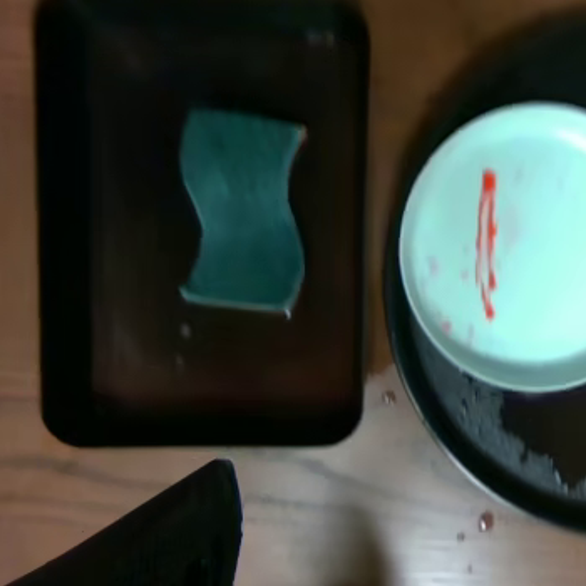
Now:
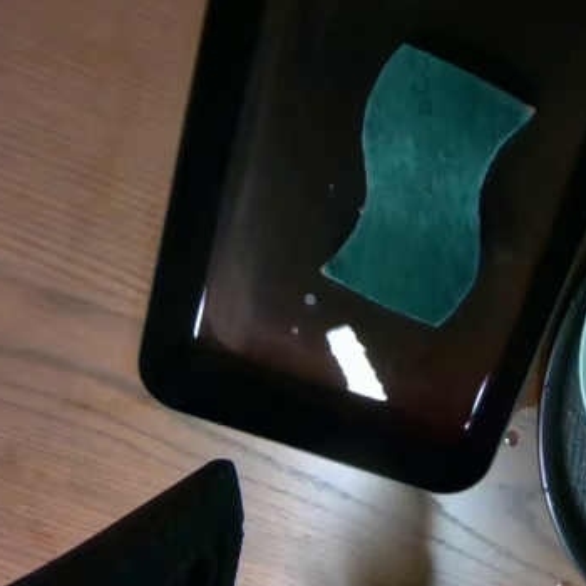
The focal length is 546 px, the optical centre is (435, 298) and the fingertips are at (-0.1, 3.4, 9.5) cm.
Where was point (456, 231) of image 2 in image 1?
[276, 230]
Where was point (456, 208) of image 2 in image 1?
[271, 213]
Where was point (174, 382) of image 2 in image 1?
[82, 427]
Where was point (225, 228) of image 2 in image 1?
[97, 292]
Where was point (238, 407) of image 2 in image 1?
[144, 433]
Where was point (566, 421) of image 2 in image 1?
[426, 365]
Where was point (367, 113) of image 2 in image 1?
[182, 166]
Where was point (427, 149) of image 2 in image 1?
[233, 176]
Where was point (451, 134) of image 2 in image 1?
[247, 160]
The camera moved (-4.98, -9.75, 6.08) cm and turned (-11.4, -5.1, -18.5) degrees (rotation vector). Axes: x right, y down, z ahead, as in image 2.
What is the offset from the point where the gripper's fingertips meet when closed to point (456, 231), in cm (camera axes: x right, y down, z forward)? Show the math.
Match in image 1: (276, 230)
Lens distortion: small
Without the rotation = (276, 230) rotated by (11.4, 5.1, 18.5) degrees = (368, 78)
Parallax in y = 78 − 231 = -153 px
Pixels from centre = 78 − 298 = -220 px
Depth = (focal length × move down − pixels from centre × move ahead) / parallax = (546 × (-9.75) − (-220) × 6.08) / (-153) = (-5323.5 − (-1337.6)) / (-153) = -3985.9 / (-153) = 26.1 cm
Right of the camera = (x − centre x) × depth / focal length = (456 − 435) × 26.1 / 546 = 1.0 cm
Down from the camera = (y − centre y) × depth / focal length = (231 − 298) × 26.1 / 546 = -3.2 cm
From the fingertips = (right, down, depth) − fingertips = (1.0, -3.2, 26.1) − (-0.1, 3.4, 9.5) = (1.1, -6.6, 16.6) cm
Between the fingers? no
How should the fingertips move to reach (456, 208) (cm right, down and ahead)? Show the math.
Match in image 1: (271, 213)
Lens distortion: small
Without the rotation = (271, 213) rotated by (11.4, 5.1, 18.5) degrees = (368, 58)
Parallax in y = 58 − 208 = -150 px
Pixels from centre = 58 − 298 = -240 px
Depth = (focal length × move down − pixels from centre × move ahead) / parallax = (546 × (-9.75) − (-240) × 6.08) / (-150) = (-5323.5 − (-1459.2)) / (-150) = -3864.3 / (-150) = 25.8 cm
Right of the camera = (x − centre x) × depth / focal length = (456 − 435) × 25.8 / 546 = 1.0 cm
Down from the camera = (y − centre y) × depth / focal length = (208 − 298) × 25.8 / 546 = -4.3 cm
From the fingertips = (right, down, depth) − fingertips = (1.0, -4.3, 25.8) − (-0.1, 3.4, 9.5) = (1.1, -7.7, 16.3) cm
Between the fingers? no
